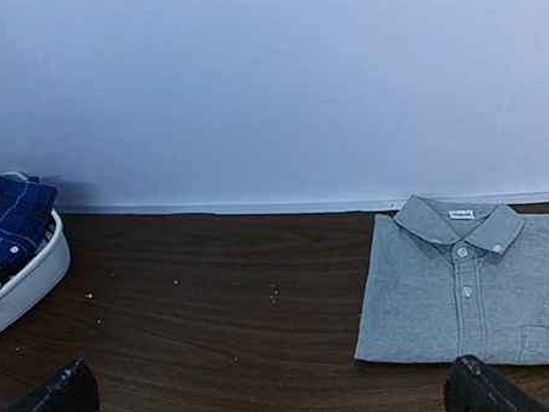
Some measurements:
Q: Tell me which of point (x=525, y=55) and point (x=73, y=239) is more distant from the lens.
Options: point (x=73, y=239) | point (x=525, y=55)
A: point (x=73, y=239)
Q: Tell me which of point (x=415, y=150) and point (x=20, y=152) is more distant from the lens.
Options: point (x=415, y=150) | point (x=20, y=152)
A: point (x=20, y=152)
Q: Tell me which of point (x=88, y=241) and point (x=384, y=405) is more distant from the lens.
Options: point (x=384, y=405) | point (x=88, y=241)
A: point (x=88, y=241)
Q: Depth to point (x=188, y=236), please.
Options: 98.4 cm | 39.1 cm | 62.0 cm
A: 62.0 cm
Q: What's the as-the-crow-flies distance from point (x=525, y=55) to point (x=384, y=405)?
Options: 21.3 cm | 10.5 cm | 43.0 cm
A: 43.0 cm
